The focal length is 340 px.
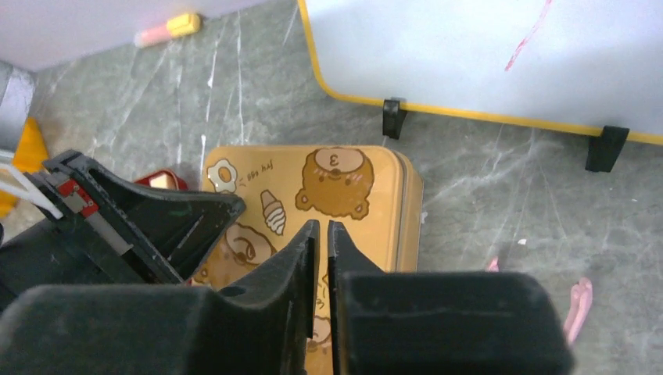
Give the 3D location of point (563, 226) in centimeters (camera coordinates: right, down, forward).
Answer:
(16.4, 3.0, 24.5)

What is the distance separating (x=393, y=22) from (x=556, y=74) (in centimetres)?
11.2

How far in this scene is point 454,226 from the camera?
0.28 meters

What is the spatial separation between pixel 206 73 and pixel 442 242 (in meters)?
0.35

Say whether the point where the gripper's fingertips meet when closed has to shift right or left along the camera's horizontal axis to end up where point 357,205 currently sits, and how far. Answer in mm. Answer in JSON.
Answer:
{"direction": "right", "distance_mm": 20}

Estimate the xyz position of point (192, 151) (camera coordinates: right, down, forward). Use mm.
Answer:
(-177, -43, 412)

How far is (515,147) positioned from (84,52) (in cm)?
65.5

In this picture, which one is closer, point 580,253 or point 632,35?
point 632,35

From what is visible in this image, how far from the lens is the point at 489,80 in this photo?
236mm

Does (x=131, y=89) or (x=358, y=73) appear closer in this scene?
(x=358, y=73)

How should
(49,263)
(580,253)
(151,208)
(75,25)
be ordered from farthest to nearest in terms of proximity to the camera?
1. (75,25)
2. (580,253)
3. (151,208)
4. (49,263)

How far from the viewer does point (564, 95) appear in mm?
219

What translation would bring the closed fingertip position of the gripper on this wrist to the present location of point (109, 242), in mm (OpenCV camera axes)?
(-116, 11, 30)

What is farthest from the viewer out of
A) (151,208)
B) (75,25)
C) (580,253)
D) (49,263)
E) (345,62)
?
(75,25)

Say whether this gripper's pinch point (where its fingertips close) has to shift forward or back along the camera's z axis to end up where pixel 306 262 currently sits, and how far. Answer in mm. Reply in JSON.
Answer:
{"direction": "back", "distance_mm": 51}

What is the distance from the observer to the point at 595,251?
0.23 m

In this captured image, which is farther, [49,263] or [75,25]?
[75,25]

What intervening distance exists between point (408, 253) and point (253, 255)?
123 millimetres

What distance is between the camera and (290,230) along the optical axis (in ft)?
0.86

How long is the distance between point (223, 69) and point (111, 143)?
0.704 feet

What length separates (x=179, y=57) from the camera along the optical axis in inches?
17.79

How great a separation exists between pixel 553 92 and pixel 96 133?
1.893 feet

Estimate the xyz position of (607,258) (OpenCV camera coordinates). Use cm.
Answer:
(18.6, 5.0, 23.1)

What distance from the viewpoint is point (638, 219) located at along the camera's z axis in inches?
8.96

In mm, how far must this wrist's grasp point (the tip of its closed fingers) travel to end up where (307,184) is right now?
114

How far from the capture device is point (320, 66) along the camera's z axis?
297mm

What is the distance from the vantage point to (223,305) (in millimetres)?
34
